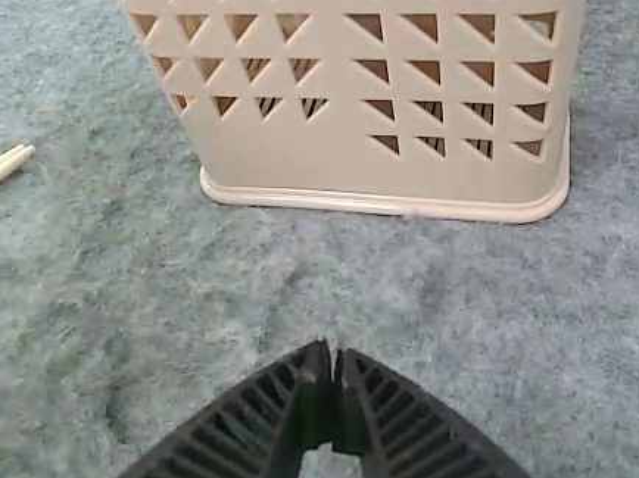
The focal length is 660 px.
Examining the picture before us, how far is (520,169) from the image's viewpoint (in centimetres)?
21.3

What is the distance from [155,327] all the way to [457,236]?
0.11 m

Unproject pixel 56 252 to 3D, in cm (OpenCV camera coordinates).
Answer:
(-9.9, 0.5, 26.2)

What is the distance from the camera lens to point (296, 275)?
0.23 meters

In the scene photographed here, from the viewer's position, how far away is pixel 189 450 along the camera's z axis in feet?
0.33

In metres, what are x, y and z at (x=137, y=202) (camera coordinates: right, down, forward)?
(-0.072, -0.015, 0.271)

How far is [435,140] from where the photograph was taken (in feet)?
0.70

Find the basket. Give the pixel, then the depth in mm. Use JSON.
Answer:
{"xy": [380, 43], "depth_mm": 187}

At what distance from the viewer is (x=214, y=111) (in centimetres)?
22.7

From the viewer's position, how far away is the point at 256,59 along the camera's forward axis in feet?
0.67

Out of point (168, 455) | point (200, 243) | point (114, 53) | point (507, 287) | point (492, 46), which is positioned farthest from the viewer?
point (114, 53)

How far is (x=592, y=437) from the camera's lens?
0.589ft

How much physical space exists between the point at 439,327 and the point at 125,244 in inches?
4.86

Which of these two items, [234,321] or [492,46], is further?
[234,321]

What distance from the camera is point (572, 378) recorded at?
19.1cm

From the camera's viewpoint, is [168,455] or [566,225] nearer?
[168,455]

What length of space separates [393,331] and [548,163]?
0.07 meters

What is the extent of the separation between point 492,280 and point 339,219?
2.41 inches
